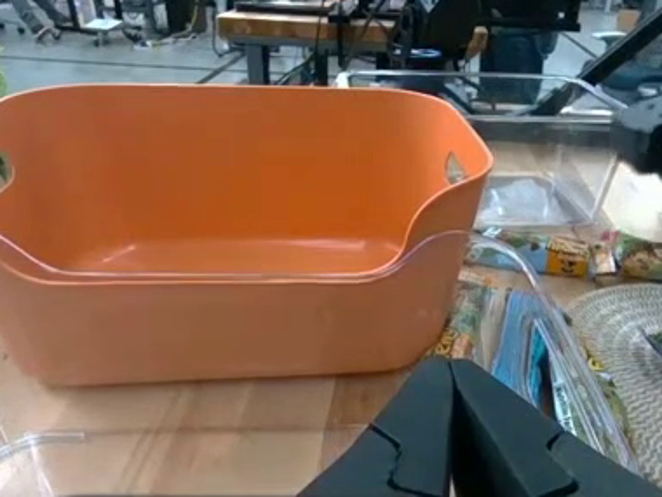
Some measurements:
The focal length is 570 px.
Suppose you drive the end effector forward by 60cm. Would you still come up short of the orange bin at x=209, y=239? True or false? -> False
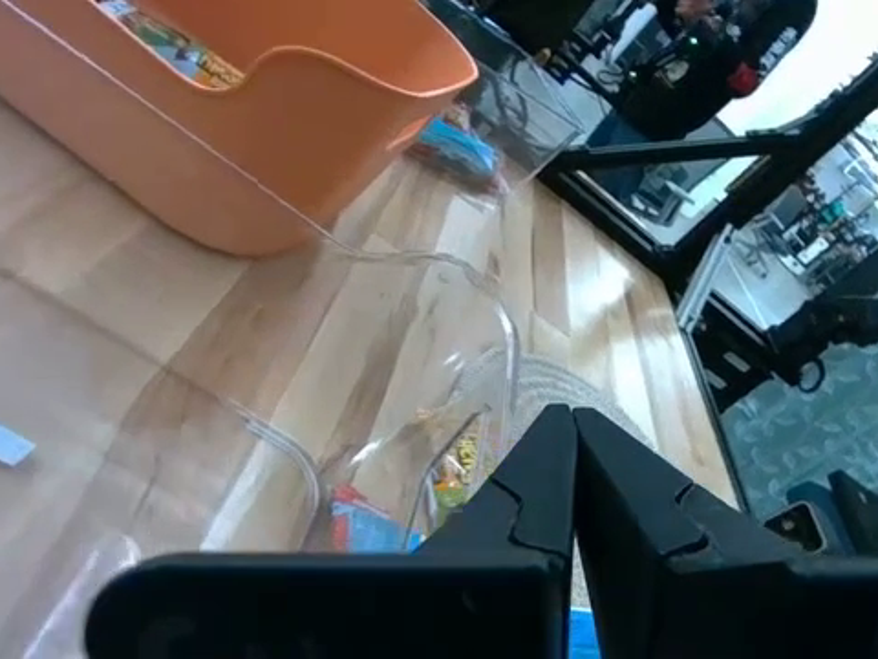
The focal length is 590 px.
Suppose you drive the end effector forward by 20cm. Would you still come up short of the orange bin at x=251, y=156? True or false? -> False
